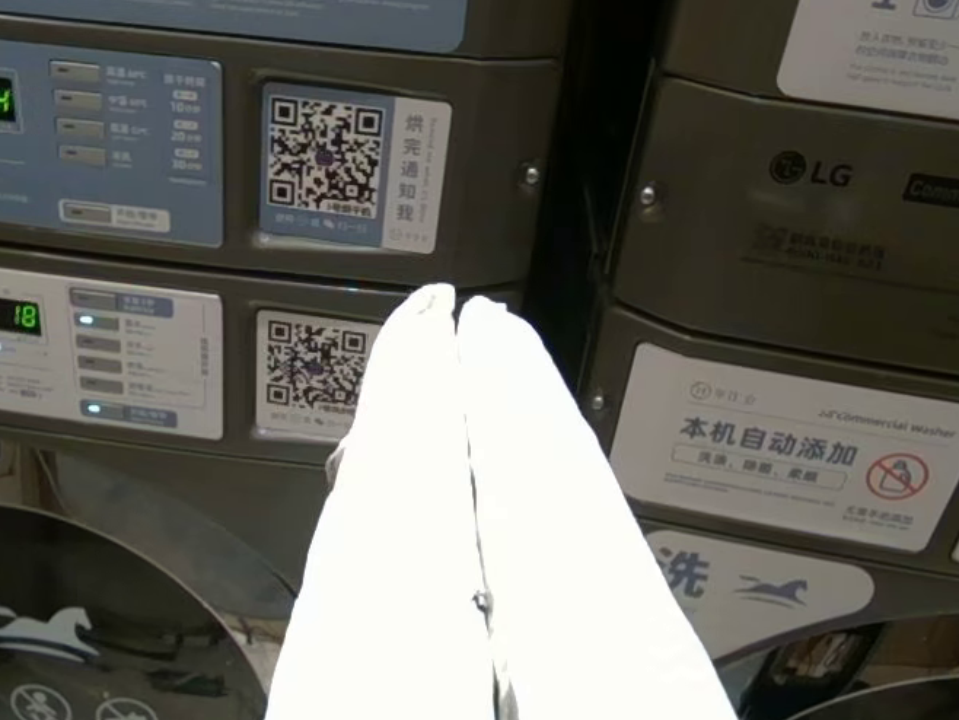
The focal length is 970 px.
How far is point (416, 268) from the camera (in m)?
0.55
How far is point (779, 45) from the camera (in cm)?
45.0
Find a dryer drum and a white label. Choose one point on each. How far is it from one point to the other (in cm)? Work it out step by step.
Dryer drum: pixel (34, 682), depth ≈ 80.1 cm
White label: pixel (816, 456), depth ≈ 55.6 cm
Gap in the image plane ≈ 57.5 cm
Depth gap = 80.1 - 55.6 = 24.5 cm
Straight-line distance = √(gap in the image plane² + depth gap²) = √(57.5² + 24.5²) = 62.5 cm
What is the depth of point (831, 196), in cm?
47.8
